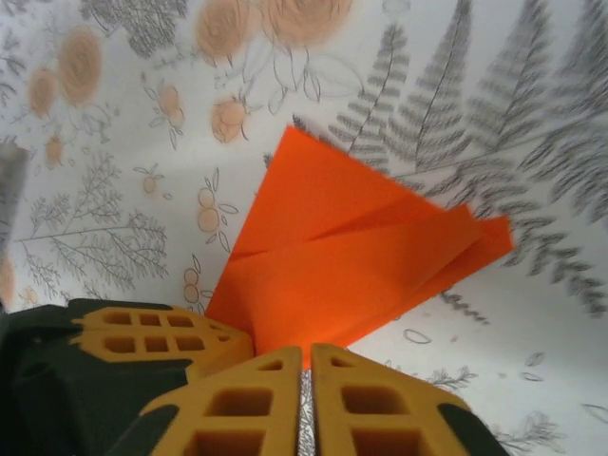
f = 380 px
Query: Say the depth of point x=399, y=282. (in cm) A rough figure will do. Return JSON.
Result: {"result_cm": 12}
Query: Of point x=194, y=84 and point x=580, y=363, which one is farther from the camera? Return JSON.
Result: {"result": "point x=194, y=84"}
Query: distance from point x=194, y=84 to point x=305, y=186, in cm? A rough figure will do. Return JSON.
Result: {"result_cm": 8}
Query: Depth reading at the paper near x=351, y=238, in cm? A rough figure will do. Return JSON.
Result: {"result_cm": 13}
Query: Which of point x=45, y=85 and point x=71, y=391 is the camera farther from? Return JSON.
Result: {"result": "point x=45, y=85"}
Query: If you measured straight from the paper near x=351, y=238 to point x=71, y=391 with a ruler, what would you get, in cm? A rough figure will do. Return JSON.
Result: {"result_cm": 10}
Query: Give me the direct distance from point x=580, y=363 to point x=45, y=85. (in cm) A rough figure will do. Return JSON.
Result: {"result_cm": 30}
